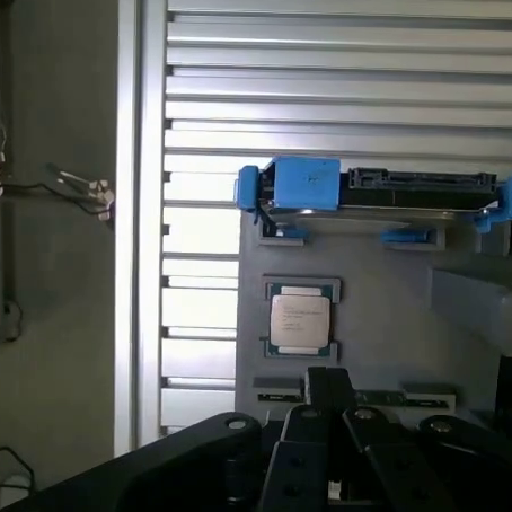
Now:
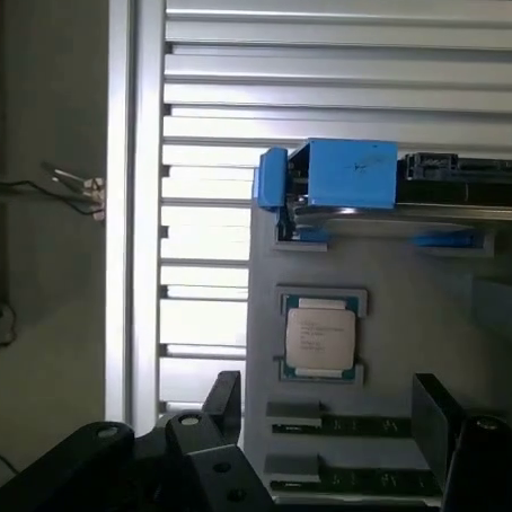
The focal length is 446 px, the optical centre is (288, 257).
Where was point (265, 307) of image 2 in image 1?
[252, 294]
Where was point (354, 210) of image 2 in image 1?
[311, 211]
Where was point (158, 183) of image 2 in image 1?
[160, 187]
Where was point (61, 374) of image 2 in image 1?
[65, 368]
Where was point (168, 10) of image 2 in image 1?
[169, 38]
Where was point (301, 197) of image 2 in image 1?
[270, 201]
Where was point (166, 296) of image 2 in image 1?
[167, 285]
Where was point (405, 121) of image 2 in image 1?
[374, 133]
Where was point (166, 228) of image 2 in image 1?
[167, 226]
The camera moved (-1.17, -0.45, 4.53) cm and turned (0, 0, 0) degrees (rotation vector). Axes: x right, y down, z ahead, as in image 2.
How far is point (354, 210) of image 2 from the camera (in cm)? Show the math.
In image 1: (311, 211)
Lens distortion: small
Corrected for the turn = (311, 211) rotated by (0, 0, 0) degrees = (311, 211)
Parallax in x = 311 − 354 = -43 px
Pixels from centre = 311 − 288 = 23 px
Depth = (focal length × move right − pixels from centre × move ahead) ÷ parallax = (446 × (-1.17) − 23 × 4.53) ÷ (-43) = (-521.82 − 104.19) ÷ (-43) = -626.01 ÷ (-43) = 14.6 cm
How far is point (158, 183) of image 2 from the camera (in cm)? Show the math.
In image 1: (160, 187)
Lens distortion: small
Corrected for the turn = (160, 187) rotated by (0, 0, 0) degrees = (160, 187)
Parallax in y = 187 − 183 = 4 px, too small to triangulate
Estimated depth ≈ 29.3 cm
